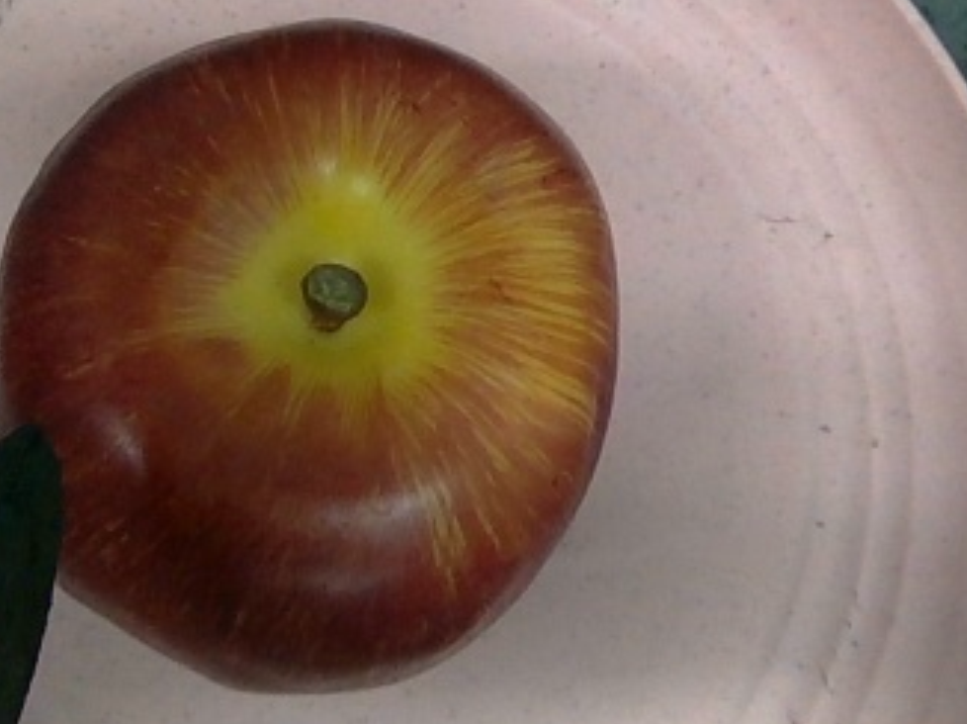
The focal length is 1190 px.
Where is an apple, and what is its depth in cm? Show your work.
Pixel: (304, 310)
Edge pixels: (305, 25), (305, 689)
Size in the image = 689 - 25 = 664 px
Actual size ≈ 7.2 cm
Depth = focal length · actual size / size in the image = 1190 · 7.2 / 664 = 12.9 cm
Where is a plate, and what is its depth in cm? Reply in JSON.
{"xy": [751, 716], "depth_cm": 19.2}
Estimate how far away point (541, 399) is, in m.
0.123
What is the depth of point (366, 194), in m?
0.125
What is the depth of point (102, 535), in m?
0.118
